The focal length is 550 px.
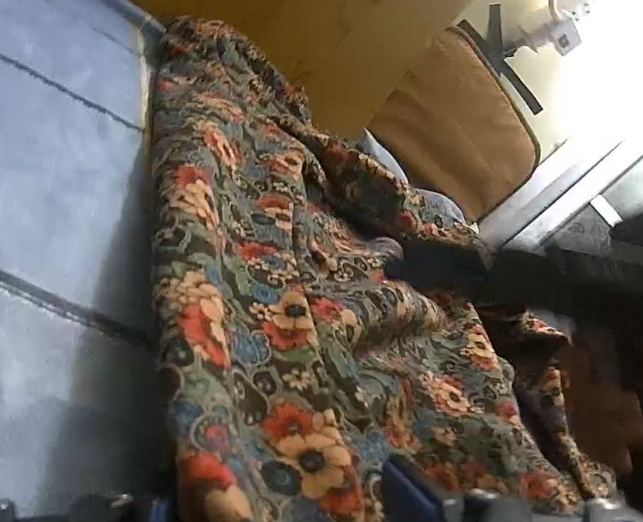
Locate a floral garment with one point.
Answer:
(288, 305)

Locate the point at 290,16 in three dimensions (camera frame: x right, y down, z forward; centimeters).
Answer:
(-3.2, -27.4, 57.4)

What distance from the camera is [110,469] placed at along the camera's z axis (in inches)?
5.33

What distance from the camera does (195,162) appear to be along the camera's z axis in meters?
0.256

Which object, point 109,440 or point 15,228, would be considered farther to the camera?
point 15,228

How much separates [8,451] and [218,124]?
247 mm

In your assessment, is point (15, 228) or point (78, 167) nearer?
point (15, 228)

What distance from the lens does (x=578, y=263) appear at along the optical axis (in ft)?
0.778

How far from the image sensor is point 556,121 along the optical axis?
32.57 inches

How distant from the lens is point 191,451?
0.407ft

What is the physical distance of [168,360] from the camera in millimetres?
148

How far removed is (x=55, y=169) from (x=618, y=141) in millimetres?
884

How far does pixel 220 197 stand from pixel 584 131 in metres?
0.798

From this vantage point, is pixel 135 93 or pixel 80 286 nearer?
pixel 80 286

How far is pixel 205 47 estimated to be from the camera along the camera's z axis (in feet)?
1.488

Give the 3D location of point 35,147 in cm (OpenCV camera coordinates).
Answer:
(-12.2, -5.2, 21.3)

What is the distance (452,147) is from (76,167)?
62.9 centimetres

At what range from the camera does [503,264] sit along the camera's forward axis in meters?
0.247
